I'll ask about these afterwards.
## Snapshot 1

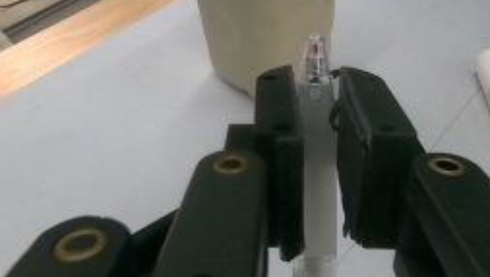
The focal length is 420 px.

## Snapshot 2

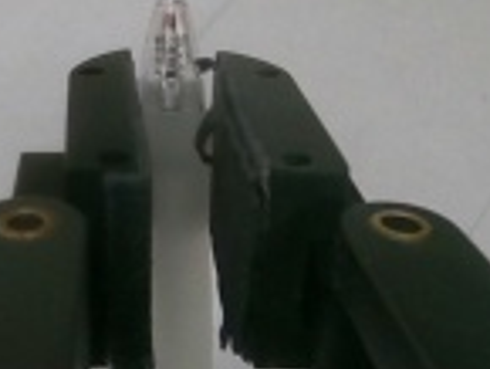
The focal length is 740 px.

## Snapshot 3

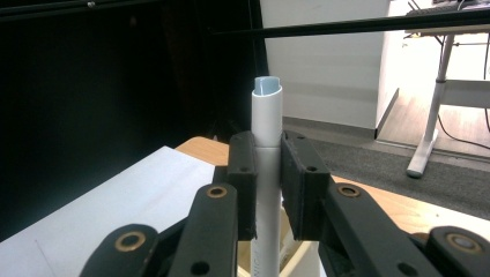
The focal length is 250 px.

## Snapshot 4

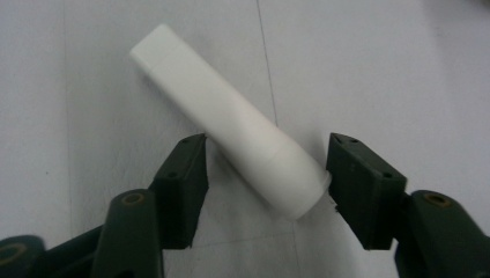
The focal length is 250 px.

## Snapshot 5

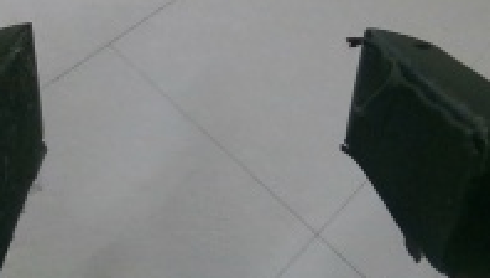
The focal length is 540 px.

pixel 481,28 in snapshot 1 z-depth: 369 mm
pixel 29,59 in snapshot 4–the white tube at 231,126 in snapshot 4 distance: 100 mm
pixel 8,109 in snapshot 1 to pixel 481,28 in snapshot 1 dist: 417 mm
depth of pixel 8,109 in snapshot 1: 360 mm
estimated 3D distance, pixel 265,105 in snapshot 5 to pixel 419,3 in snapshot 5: 80 mm
